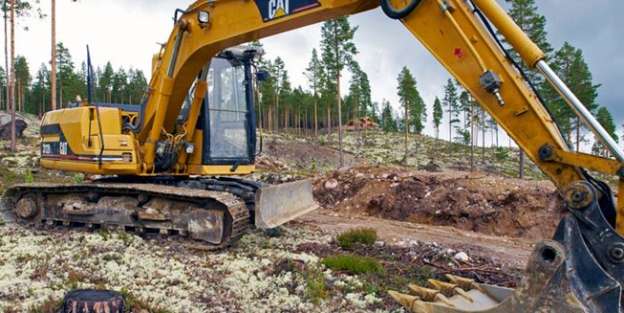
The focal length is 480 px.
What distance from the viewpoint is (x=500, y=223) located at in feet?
44.8

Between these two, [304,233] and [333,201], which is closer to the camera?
[304,233]

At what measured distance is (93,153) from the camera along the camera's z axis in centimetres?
903

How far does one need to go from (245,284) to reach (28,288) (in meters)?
2.50

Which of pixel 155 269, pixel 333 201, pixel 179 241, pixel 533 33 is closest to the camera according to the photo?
pixel 155 269

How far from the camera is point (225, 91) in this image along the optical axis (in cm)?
928

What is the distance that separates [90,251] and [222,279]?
2531mm

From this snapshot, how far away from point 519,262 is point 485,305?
3.80 metres

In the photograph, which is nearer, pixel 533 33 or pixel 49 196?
pixel 49 196

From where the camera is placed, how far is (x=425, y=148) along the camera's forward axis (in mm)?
71044

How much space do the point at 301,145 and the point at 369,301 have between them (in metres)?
38.2

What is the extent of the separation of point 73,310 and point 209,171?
177 inches

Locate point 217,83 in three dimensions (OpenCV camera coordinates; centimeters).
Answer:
(-181, -141, 923)

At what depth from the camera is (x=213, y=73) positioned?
916cm

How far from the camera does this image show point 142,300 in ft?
18.4

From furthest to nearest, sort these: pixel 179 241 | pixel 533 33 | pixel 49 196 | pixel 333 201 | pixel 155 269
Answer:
pixel 533 33 → pixel 333 201 → pixel 49 196 → pixel 179 241 → pixel 155 269

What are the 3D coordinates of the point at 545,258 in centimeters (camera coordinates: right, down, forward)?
(194, 85, 395)

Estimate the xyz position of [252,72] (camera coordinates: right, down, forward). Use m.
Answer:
(-1.17, -1.68, 9.52)

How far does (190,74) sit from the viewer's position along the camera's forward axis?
28.2 feet

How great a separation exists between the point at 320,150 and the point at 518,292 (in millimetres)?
39778

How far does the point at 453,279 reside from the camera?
585 cm

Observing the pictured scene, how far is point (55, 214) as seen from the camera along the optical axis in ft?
31.7

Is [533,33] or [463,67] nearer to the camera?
[463,67]
